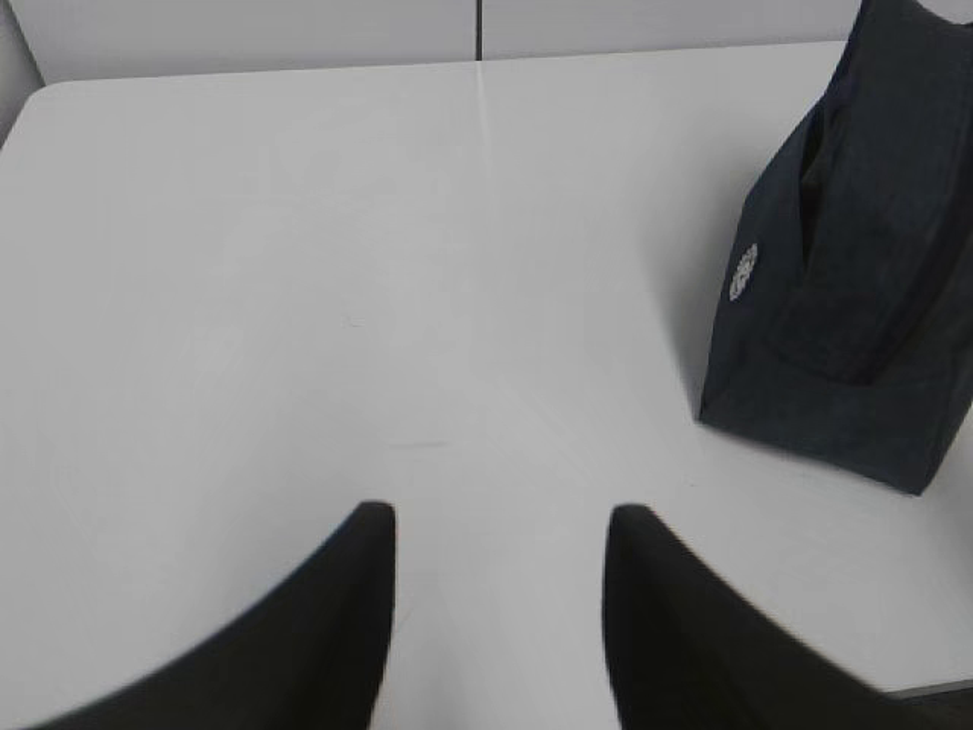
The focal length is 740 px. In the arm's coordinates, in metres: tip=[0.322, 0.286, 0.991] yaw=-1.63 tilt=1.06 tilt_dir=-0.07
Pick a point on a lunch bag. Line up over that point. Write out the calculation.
Lunch bag: at (853, 304)
Spot straight below the gripper: below the picture
Gap right in the picture ≈ 0.148 m
Gap up in the picture ≈ 0.157 m
Picture right, in the arm's axes = (cos(yaw), sin(yaw)) = (cos(-1.63), sin(-1.63)) = (-0.059, -0.998)
Picture up, in the arm's axes = (-sin(yaw), cos(yaw)) = (0.998, -0.059)
Move = gap right · picture right + gap up · picture up = 0.148 · (-0.059, -0.998) + 0.157 · (0.998, -0.059) = (0.148, -0.157) m
Target = tip + move = (0.322, 0.286) + (0.148, -0.157) = (0.470, 0.129) m
Length of the move = √(0.148² + (-0.157)²) = 0.216 m
Lined up already (within 0.02 m)? 0.216 ≥ 0.02, so no
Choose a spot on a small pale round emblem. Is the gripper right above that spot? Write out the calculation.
Small pale round emblem: at (745, 271)
Spot straight below the gripper: below the picture
Gap right in the picture ≈ 0.137 m
Gap up in the picture ≈ 0.233 m
Picture right, in the arm's axes = (cos(yaw), sin(yaw)) = (cos(-1.63), sin(-1.63)) = (-0.059, -0.998)
Picture up, in the arm's axes = (-sin(yaw), cos(yaw)) = (0.998, -0.059)
Move = gap right · picture right + gap up · picture up = 0.137 · (-0.059, -0.998) + 0.233 · (0.998, -0.059) = (0.224, -0.150) m
Target = tip + move = (0.322, 0.286) + (0.224, -0.150) = (0.546, 0.136) m
Length of the move = √(0.224² + (-0.150)²) = 0.270 m
Lined up (within 0.02 m)? 0.270 ≥ 0.02, so no
